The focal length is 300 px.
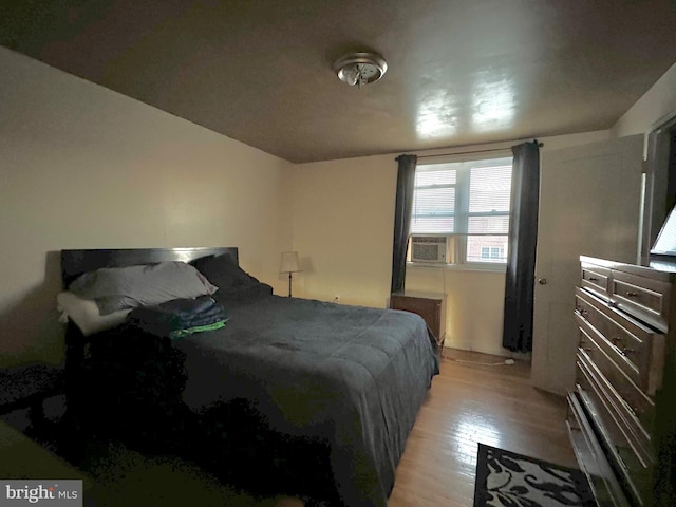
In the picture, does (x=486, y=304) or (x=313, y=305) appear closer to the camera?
(x=313, y=305)

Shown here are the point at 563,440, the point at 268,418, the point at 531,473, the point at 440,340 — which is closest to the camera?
the point at 268,418

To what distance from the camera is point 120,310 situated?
6.08ft

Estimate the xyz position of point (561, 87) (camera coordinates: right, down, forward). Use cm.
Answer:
(157, -117, 210)

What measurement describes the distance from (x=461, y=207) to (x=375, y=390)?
2.84 metres

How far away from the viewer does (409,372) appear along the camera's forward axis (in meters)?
1.85

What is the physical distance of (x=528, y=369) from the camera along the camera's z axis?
301cm

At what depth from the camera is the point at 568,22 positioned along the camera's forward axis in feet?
4.85

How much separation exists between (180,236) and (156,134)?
35.5 inches

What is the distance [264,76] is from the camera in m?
2.02

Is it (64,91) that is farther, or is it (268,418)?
(64,91)

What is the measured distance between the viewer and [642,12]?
141cm

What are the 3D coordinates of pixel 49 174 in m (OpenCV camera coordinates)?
(-1.90, -0.52, 1.97)

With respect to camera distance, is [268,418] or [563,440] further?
[563,440]

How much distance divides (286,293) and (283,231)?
0.89 m

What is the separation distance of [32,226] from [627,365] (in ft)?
10.3

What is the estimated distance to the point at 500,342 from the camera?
132 inches

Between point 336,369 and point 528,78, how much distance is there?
7.27ft

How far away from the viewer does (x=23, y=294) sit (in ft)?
6.11

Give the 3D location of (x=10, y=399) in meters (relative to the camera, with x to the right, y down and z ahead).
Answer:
(-1.53, 0.68, 1.39)

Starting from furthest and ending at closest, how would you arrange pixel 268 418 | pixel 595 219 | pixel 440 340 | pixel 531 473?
pixel 440 340 > pixel 595 219 > pixel 531 473 > pixel 268 418

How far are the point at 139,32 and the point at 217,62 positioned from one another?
0.41 metres

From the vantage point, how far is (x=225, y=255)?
3053mm
